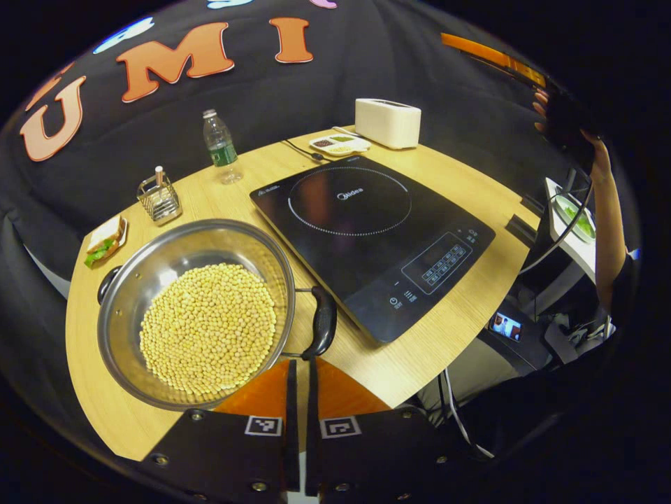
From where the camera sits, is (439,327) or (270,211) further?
(270,211)

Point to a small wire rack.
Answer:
(159, 198)

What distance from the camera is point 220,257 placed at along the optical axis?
27.7 centimetres

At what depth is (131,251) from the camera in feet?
1.07

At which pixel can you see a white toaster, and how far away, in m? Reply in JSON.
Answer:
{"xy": [388, 122], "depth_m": 0.483}

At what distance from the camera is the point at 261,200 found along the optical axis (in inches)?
13.15

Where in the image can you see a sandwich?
(105,241)

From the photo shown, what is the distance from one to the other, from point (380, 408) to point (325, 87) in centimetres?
91.4

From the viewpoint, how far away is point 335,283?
0.762 feet

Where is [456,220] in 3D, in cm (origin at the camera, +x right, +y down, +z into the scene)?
(18.2, -5.3, 29.3)

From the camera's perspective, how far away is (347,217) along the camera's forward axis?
0.981ft

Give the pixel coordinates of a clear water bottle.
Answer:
(220, 147)

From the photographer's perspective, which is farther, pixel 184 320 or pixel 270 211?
pixel 270 211

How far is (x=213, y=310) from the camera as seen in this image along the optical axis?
0.748 feet

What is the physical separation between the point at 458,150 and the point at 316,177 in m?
0.47

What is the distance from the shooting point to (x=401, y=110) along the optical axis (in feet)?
1.43

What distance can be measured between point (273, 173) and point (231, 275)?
347 mm

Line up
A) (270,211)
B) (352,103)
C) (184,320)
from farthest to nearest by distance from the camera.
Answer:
(352,103) > (270,211) > (184,320)

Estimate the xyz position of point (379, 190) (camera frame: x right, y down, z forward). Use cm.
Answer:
(7.3, -11.0, 34.0)

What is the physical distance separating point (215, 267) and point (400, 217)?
26.7 cm

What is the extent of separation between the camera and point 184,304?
0.23m
